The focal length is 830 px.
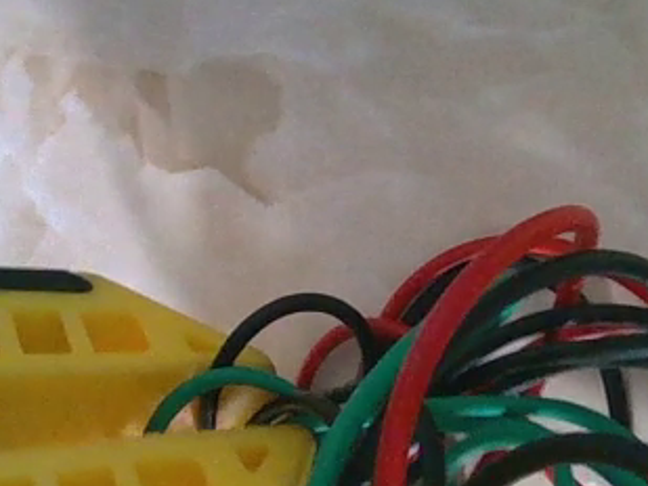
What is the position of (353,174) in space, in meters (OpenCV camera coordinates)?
(0.006, -0.013, 0.158)

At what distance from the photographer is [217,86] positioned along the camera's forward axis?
174 millimetres

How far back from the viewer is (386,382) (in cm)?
10.5

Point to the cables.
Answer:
(544, 355)

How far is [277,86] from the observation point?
166 mm

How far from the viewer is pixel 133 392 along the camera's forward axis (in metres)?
0.14

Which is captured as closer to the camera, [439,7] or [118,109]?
[439,7]

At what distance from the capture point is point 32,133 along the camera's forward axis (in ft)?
0.66

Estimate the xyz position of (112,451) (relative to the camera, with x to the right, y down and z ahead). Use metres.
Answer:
(-0.029, 0.028, 0.114)

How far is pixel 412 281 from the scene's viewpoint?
14.9cm

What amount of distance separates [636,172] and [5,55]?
0.15 metres

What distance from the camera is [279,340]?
0.17 m

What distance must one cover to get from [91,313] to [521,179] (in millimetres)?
76

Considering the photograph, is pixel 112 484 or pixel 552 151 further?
pixel 552 151

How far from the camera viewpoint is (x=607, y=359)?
11.4 centimetres

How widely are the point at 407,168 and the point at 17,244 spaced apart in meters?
0.10

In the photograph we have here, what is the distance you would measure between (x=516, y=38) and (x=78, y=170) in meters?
0.11

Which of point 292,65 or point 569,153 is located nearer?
point 569,153
